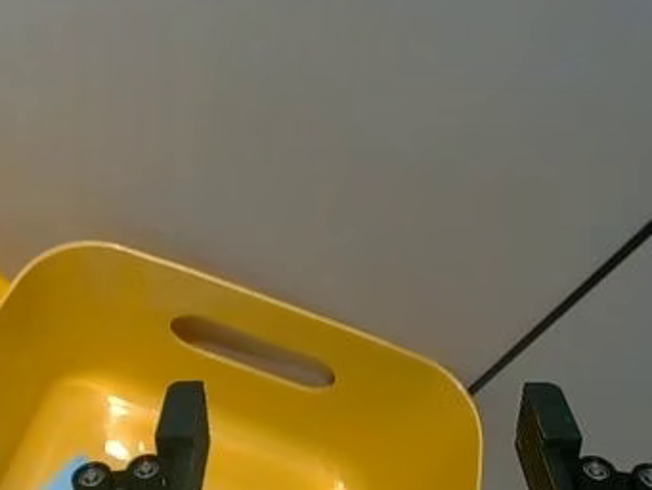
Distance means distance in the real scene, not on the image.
Operator: How much distance lies between pixel [222, 374] and pixel [243, 268], point to point?
Robot: 0.078m
Operator: Which is the more faraway one, pixel [459, 66] or pixel [222, 374]?
Robot: pixel [222, 374]
Operator: Checking: how far is pixel [605, 370] from my camera right now?
Robot: 0.288m
Operator: Please determine whether pixel [576, 167] is closer to the camera than pixel [243, 268].
Robot: yep
Operator: Range to pixel [134, 251]?
Robot: 0.310m
Operator: i need the depth for pixel [471, 295]
Robot: 0.281m
